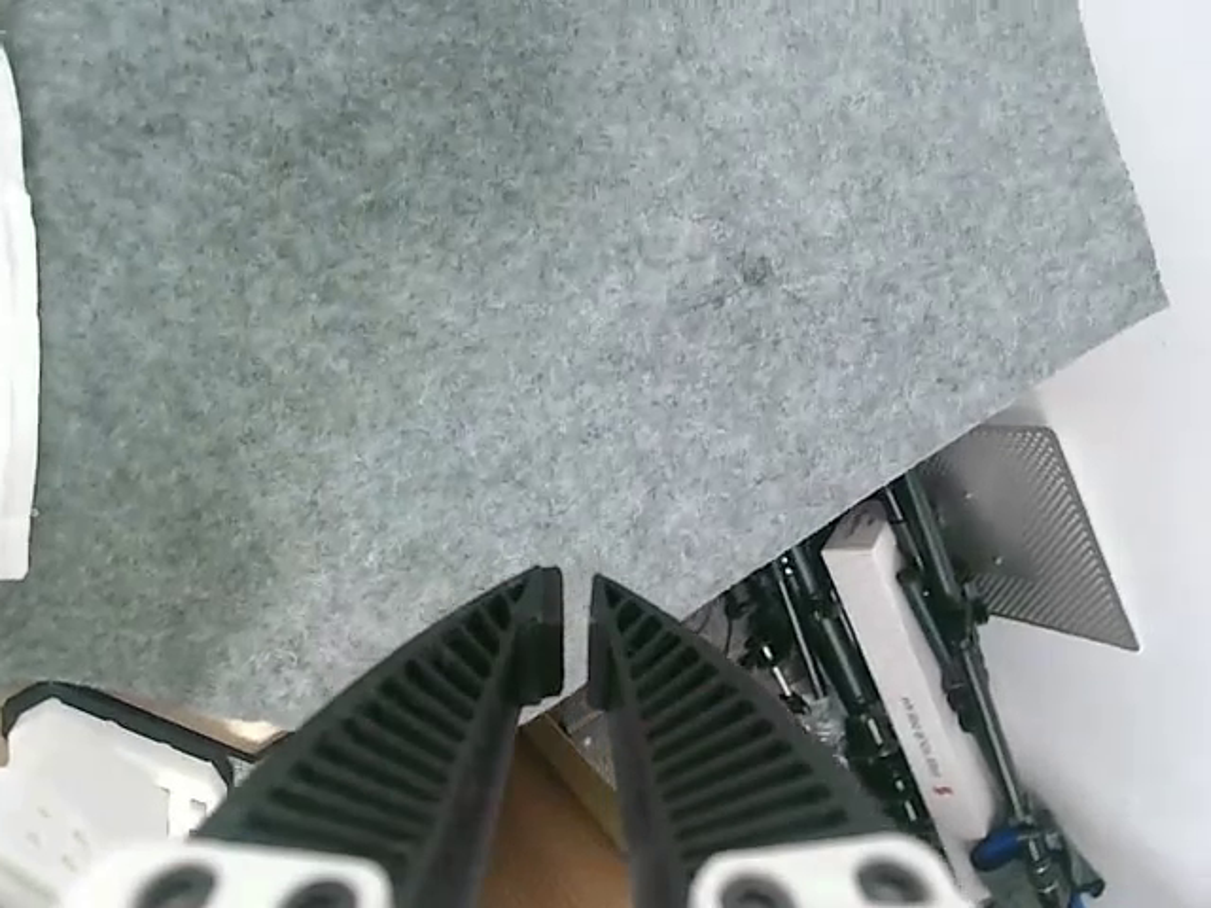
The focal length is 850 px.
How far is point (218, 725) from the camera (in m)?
0.260
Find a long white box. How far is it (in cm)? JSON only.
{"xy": [907, 664], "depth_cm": 110.2}
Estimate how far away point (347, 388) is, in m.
0.264
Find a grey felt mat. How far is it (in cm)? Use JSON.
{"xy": [570, 282], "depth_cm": 29.0}
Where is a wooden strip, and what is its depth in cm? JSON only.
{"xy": [570, 803], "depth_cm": 43.5}
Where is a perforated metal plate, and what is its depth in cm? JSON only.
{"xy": [1030, 528], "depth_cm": 96.0}
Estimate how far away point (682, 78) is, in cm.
30.0
